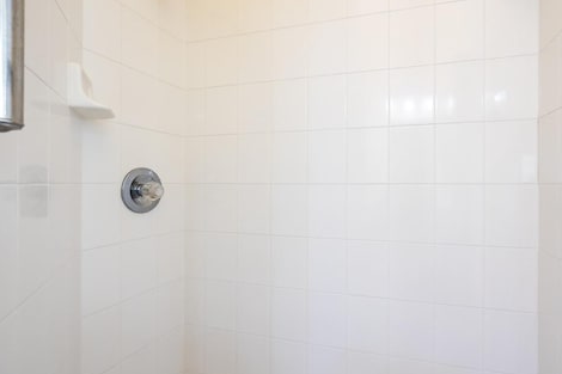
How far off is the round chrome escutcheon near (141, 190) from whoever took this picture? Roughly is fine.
108 cm.
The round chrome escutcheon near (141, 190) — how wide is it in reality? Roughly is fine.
12 cm.
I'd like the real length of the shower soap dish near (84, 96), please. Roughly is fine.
14 cm.
